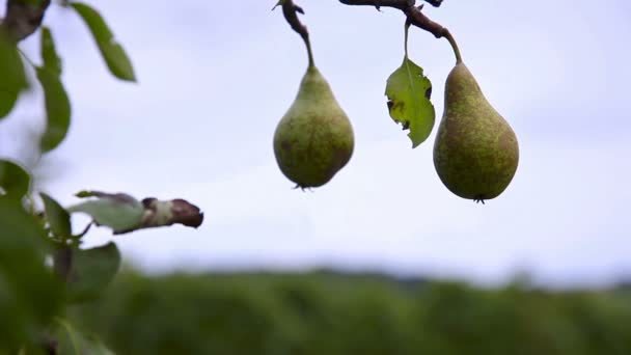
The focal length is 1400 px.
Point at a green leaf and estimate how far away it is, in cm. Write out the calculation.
Location: (411, 101)
Endpoints: (404, 58), (420, 142)
Size in the image = sqrt((420 - 404)**2 + (142 - 58)**2) = 86 px
Real size ~ 6.1 cm
Distance = focal length * real size / size in the image = 1400 * 6.1 / 86 = 99.3 cm
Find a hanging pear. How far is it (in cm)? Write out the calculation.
Location: (473, 141)
Endpoints: (450, 39), (484, 199)
Size in the image = sqrt((484 - 450)**2 + (199 - 39)**2) = 164 px
Real size ~ 11.4 cm
Distance = focal length * real size / size in the image = 1400 * 11.4 / 164 = 97.3 cm
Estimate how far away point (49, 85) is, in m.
0.854
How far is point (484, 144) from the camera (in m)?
0.969
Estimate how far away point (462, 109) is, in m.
1.002
